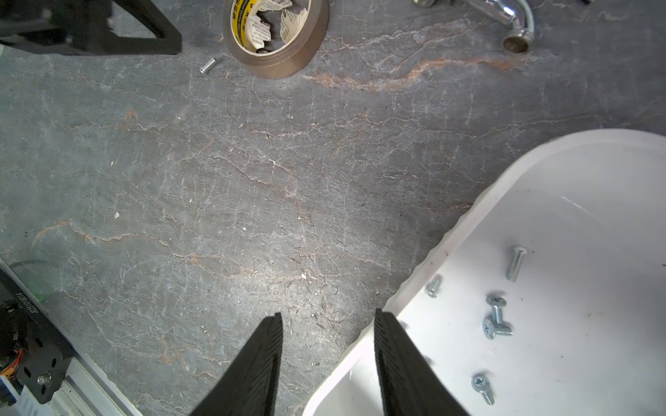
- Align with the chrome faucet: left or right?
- Right.
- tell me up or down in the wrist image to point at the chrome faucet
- Up.
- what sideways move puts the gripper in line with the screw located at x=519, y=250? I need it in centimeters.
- Right 13.0 cm.
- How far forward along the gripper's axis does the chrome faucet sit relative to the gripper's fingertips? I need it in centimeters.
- ~13.3 cm.
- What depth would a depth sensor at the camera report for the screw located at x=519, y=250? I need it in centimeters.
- ~15.9 cm.
